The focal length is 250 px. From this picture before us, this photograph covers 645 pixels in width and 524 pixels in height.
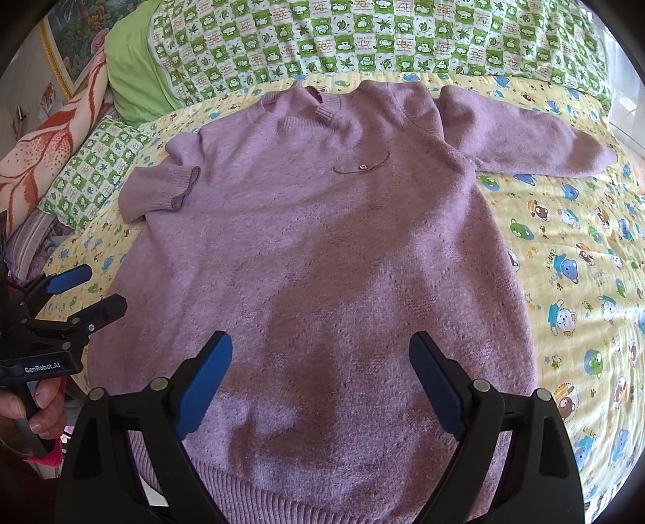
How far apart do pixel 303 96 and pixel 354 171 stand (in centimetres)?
21.8

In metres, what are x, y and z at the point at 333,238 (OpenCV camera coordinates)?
(0.012, -0.027, 0.238)

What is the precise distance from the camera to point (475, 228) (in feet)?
0.630

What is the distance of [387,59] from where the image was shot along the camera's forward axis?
0.367m

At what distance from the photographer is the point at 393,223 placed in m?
0.220

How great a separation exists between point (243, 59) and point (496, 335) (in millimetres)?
659

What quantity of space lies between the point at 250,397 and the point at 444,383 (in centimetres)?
13.3

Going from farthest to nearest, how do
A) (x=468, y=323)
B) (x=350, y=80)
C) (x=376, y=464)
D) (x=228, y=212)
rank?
(x=350, y=80), (x=228, y=212), (x=468, y=323), (x=376, y=464)

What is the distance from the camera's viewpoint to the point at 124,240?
1.154 ft

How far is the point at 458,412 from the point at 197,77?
2.413 ft

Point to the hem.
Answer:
(280,500)

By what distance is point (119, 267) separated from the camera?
1.006 feet

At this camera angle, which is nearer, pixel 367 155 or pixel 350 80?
pixel 367 155

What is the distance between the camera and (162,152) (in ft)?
1.520

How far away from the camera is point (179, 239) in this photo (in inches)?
11.09

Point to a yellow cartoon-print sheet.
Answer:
[577, 266]

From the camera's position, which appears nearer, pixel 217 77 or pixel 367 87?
pixel 367 87

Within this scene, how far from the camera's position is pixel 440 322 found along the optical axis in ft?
0.499

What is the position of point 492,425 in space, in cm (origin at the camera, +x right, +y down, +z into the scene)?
(5.1, 4.7, 4.9)
